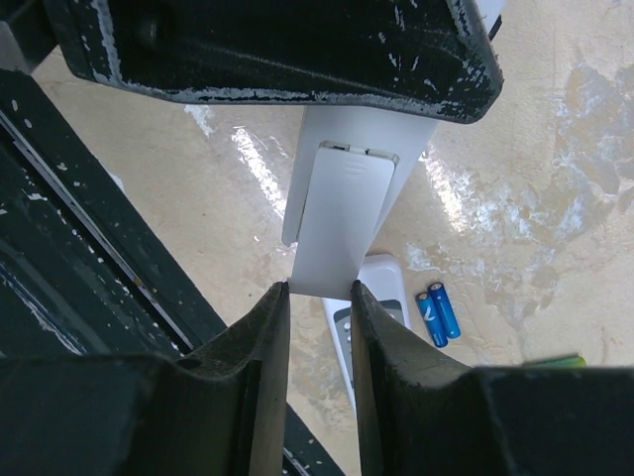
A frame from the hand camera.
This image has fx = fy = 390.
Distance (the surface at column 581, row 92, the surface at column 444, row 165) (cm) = 8
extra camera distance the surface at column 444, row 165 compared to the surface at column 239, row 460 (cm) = 17
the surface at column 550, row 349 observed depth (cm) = 29
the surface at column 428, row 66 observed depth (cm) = 8
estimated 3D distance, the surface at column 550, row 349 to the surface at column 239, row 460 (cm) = 29
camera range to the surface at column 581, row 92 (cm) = 22
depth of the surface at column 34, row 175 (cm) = 24
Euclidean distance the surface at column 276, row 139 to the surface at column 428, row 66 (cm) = 16
